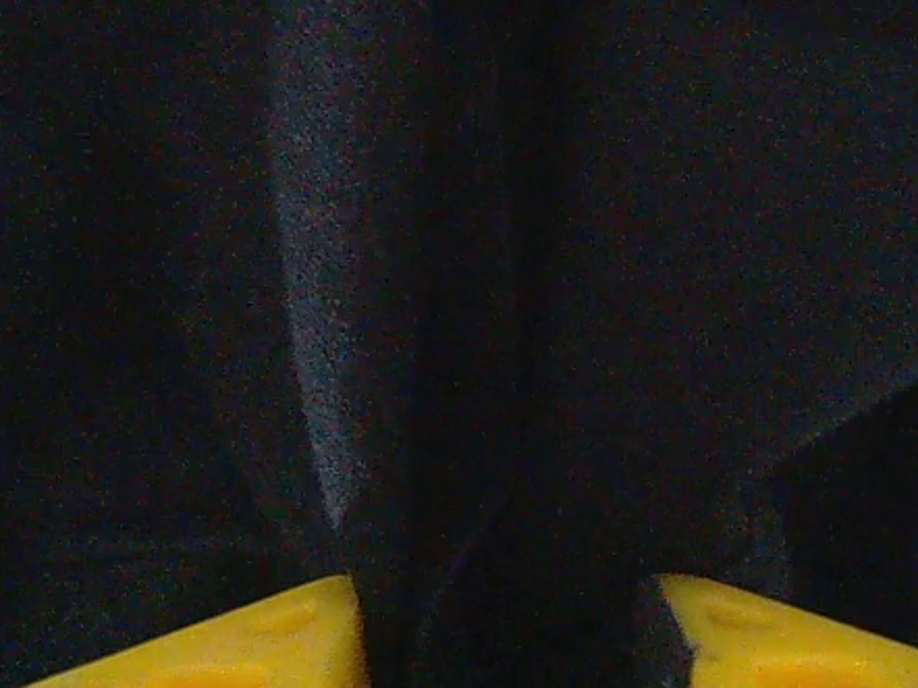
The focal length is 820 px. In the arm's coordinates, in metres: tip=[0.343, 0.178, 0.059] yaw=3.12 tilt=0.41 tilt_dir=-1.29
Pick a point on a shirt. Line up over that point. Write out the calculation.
Shirt: at (671, 121)
Spot straight below the gripper: (522, 568)
Offset right in the picture ~ 0.020 m
Offset up in the picture ~ 0.057 m
Picture right, in the arm's axes = (cos(yaw), sin(yaw)) = (cos(3.12), sin(3.12)) = (-1.000, 0.022)
Picture up, in the arm's axes = (-sin(yaw), cos(yaw)) = (-0.022, -1.000)
Move = offset right * picture right + offset up * picture up = 0.020 * (-1.000, 0.022) + 0.057 * (-0.022, -1.000) = (-0.021, -0.057) m
New position = tip + move = (0.343, 0.178) + (-0.021, -0.057) = (0.322, 0.121) m
Length of the move = sqrt((-0.021)**2 + (-0.057)**2) = 0.061 m
Lined up before the move (within 0.02 m)? 0.061 >= 0.02, so no
